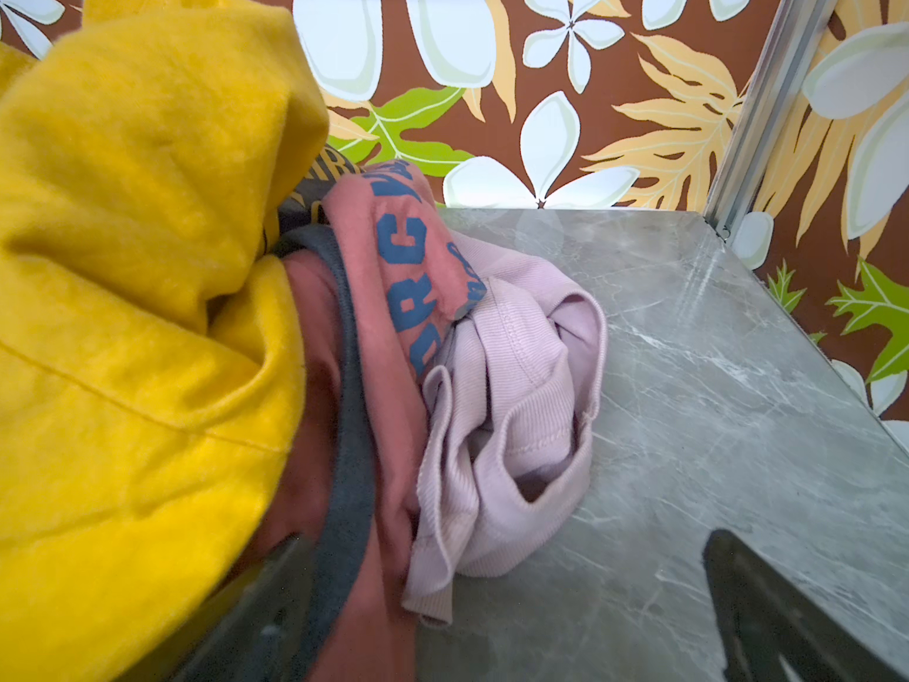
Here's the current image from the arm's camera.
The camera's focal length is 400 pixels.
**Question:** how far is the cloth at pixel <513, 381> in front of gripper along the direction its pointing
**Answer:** 3.6 in from the fingertips.

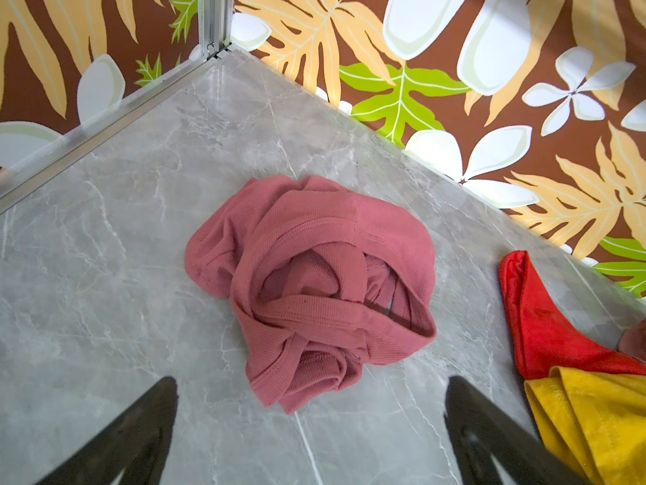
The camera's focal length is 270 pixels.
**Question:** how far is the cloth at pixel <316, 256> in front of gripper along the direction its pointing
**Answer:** 5.2 in from the fingertips.

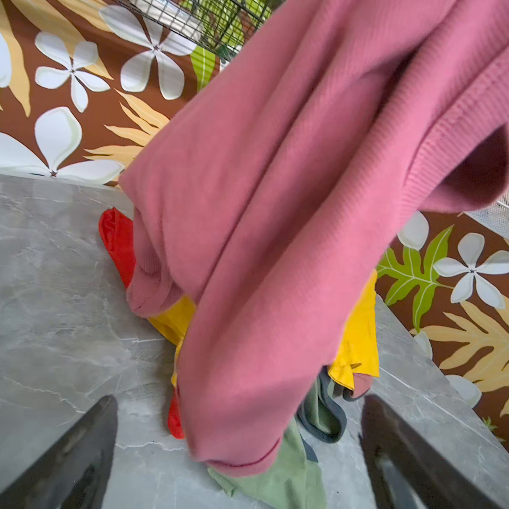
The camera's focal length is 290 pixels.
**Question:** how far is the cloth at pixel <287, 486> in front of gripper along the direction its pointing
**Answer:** 3.3 in from the fingertips.

